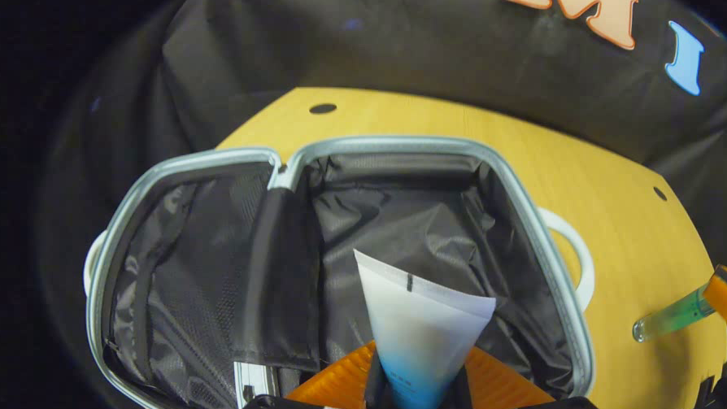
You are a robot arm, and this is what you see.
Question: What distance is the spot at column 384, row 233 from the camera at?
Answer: The distance between the camera and the spot at column 384, row 233 comes out to 0.264 m.

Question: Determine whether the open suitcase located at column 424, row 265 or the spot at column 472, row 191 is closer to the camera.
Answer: Comparing the open suitcase located at column 424, row 265 and the spot at column 472, row 191, the smaller distance from the camera belongs to the open suitcase located at column 424, row 265.

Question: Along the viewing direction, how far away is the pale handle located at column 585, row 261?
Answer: The z-distance from the camera to the pale handle located at column 585, row 261 is 0.222 m.

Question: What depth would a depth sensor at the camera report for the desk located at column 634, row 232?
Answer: The desk located at column 634, row 232 appears at a camera distance of 0.255 m.

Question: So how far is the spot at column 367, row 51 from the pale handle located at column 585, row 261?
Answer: The actual distance between the spot at column 367, row 51 and the pale handle located at column 585, row 261 is close to 0.588 m.

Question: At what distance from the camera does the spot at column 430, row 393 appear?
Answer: Along the camera's viewing axis, the spot at column 430, row 393 is 0.084 m out.

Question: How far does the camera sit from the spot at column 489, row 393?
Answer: By my estimate, the spot at column 489, row 393 is 0.063 m from the camera.

